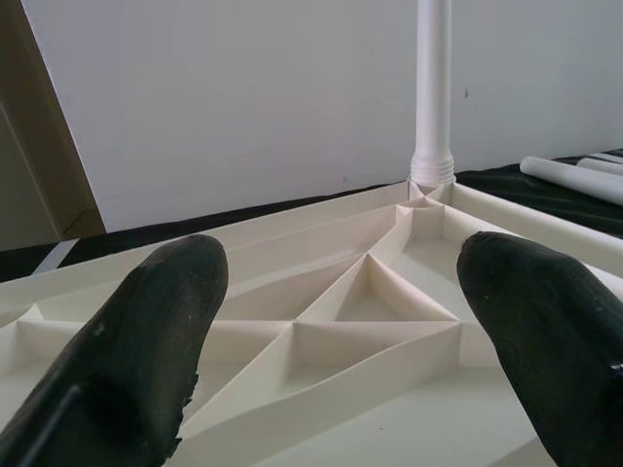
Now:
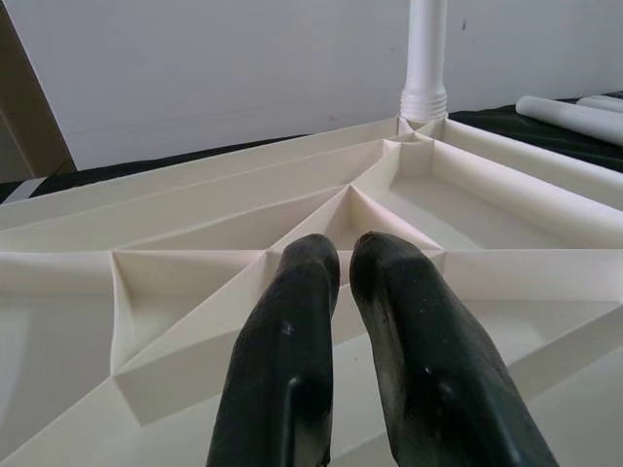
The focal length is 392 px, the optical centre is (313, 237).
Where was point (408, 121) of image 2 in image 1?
[418, 185]
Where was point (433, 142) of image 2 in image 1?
[443, 207]
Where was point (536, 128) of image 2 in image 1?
[540, 188]
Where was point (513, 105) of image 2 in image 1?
[517, 164]
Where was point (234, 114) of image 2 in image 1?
[254, 178]
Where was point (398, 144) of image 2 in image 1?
[410, 210]
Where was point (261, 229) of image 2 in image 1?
[285, 294]
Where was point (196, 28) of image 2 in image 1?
[221, 104]
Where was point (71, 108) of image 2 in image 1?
[106, 176]
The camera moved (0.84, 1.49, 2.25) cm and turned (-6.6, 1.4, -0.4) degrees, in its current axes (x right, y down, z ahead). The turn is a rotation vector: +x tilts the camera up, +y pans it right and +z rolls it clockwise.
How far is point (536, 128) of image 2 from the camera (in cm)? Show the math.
In image 1: (540, 188)
Lens distortion: small
With the camera's turn undone = (540, 188) rotated by (6.6, -1.4, 0.4) degrees = (532, 144)
Parallax in y = 144 - 128 = 16 px
Pixels from centre = 144 - 237 = -93 px
Depth = (focal length * move down - pixels from centre * move ahead) / parallax = (392 * 1.49 - (-93) * 2.25) / 16 = (584.08 - (-209.25)) / 16 = 793.33 / 16 = 49.6 cm
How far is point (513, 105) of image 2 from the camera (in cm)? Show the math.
In image 1: (517, 164)
Lens distortion: small
With the camera's turn undone = (517, 164) rotated by (6.6, -1.4, 0.4) degrees = (511, 119)
Parallax in y = 119 - 105 = 14 px
Pixels from centre = 119 - 237 = -118 px
Depth = (focal length * move down - pixels from centre * move ahead) / parallax = (392 * 1.49 - (-118) * 2.25) / 14 = (584.08 - (-265.5)) / 14 = 849.58 / 14 = 60.7 cm
